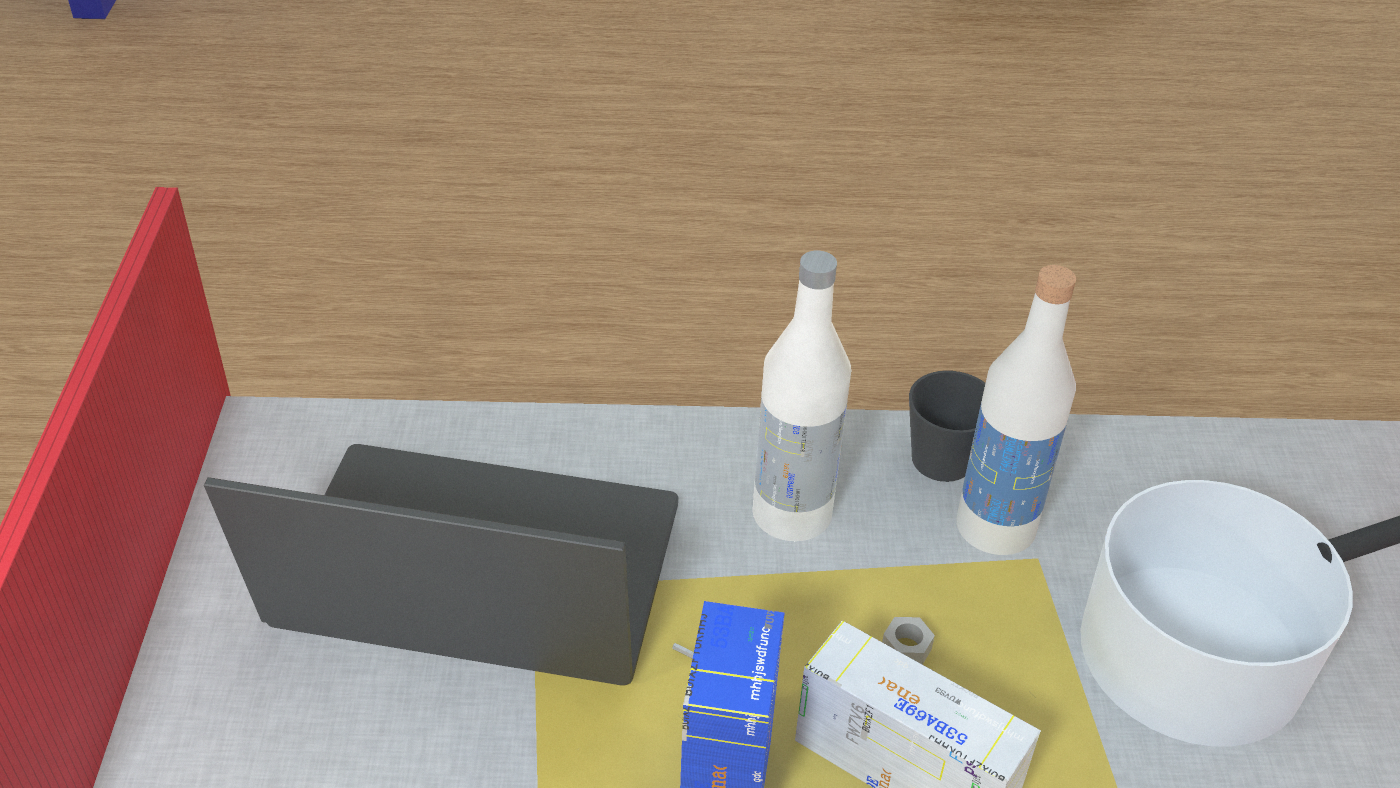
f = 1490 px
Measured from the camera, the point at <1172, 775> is 121.9 centimetres away.
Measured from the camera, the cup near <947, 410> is 147.6 centimetres away.
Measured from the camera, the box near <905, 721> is 112.8 centimetres away.
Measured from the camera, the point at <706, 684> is 106.3 centimetres away.
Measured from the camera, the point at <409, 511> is 112.4 centimetres away.
